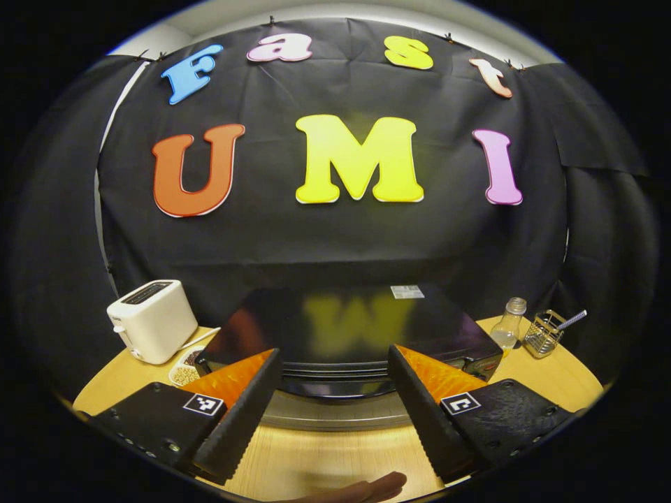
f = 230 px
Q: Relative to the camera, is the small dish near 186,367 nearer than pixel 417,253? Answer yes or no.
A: yes
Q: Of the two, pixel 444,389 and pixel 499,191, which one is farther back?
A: pixel 499,191
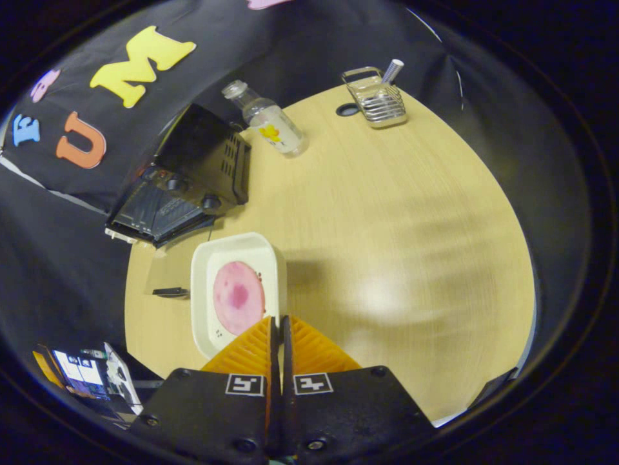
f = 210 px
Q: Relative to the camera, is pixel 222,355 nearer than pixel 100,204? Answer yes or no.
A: yes
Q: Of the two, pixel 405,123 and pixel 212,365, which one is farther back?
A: pixel 405,123
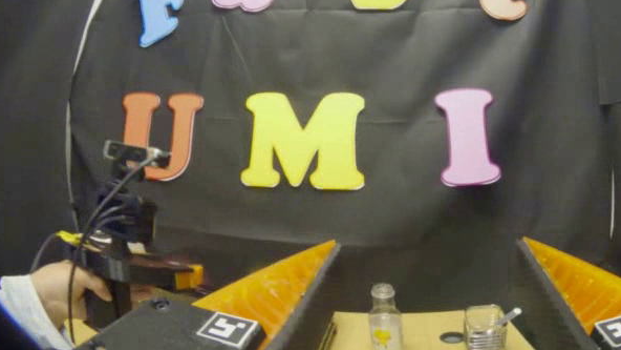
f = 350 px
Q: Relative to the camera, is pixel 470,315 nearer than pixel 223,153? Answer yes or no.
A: yes
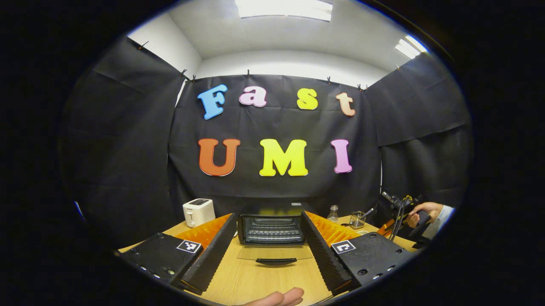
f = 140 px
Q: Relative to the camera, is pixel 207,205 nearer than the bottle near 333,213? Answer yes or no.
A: no
